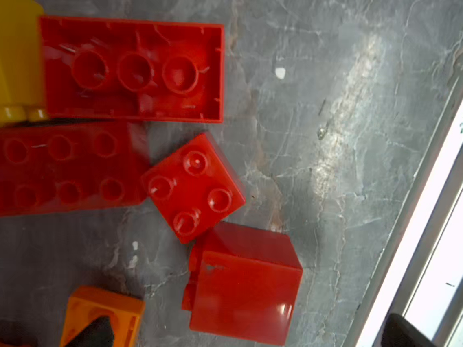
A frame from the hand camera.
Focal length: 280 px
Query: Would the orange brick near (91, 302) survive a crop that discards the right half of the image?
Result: Yes.
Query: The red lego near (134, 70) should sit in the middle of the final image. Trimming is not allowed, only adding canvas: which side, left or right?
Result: Left.
